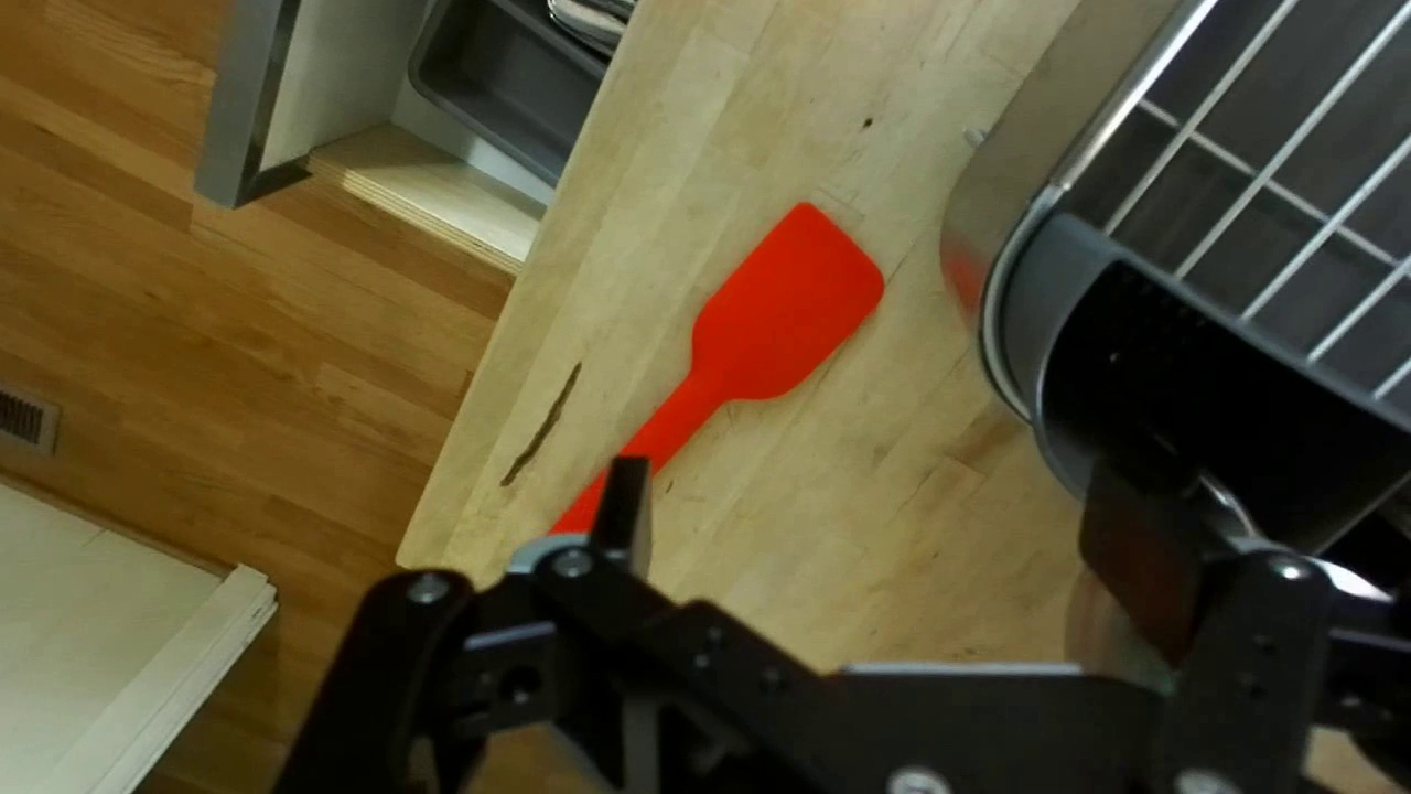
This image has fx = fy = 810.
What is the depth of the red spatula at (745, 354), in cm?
36.6
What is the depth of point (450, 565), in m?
0.43
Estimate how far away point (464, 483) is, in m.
0.40
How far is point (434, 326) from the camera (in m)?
1.37
